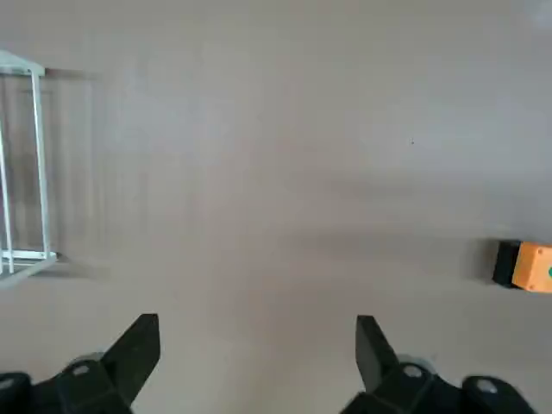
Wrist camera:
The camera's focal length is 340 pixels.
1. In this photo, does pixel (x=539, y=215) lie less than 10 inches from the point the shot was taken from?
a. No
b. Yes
a. No
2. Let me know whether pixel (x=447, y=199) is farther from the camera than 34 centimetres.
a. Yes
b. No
a. Yes
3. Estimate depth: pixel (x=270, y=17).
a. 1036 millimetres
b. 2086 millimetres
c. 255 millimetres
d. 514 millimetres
d. 514 millimetres
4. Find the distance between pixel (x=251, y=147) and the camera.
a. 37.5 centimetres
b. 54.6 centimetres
b. 54.6 centimetres
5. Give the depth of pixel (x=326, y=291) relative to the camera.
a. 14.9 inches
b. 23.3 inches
b. 23.3 inches
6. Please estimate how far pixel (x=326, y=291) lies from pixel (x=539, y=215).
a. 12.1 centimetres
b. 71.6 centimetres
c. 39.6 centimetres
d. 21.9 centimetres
c. 39.6 centimetres
